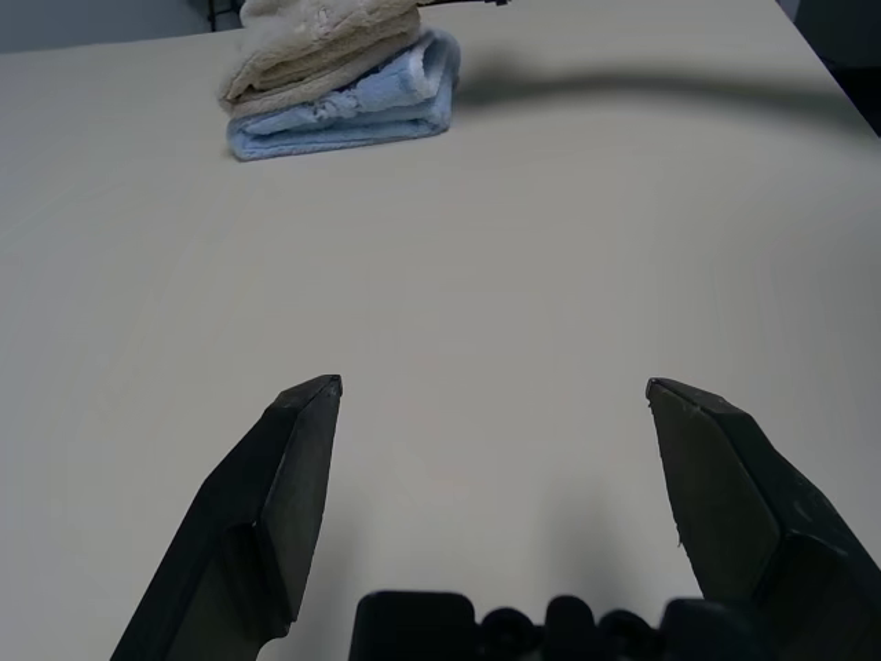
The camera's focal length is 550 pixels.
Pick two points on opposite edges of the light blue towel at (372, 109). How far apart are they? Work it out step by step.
Actual size ≈ 16.5 cm
Endpoints: (270, 158), (457, 70)
Size in the image = √((457 − 270)² + (158 − 70)²) = 207 px
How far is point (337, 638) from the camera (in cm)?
16.5
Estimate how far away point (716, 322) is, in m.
0.232
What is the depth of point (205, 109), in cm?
54.1
